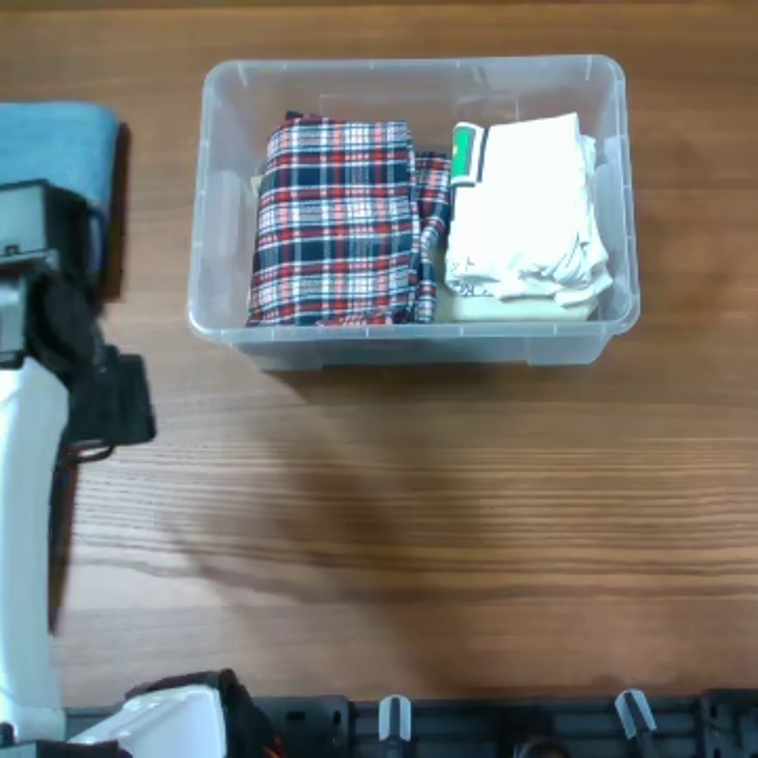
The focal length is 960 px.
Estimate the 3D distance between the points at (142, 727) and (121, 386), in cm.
22.7
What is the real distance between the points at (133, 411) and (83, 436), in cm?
4.6
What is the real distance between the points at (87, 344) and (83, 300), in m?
0.025
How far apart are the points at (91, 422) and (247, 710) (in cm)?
24.4
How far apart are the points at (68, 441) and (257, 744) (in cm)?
27.3
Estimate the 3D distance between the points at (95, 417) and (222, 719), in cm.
22.9
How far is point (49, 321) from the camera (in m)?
0.481
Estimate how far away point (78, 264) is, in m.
0.567
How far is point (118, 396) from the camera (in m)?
0.656
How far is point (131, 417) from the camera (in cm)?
67.5
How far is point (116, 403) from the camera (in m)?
0.654
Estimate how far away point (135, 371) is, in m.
0.692
